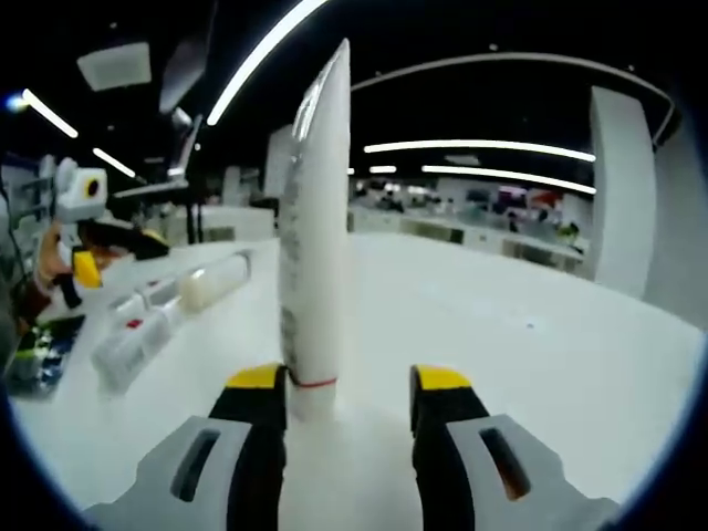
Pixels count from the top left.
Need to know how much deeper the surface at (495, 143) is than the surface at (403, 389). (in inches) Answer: Approx. 125 inches
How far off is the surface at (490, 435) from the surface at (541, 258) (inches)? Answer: Approx. 128 inches
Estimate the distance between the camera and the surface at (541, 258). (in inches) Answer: Approx. 89 inches
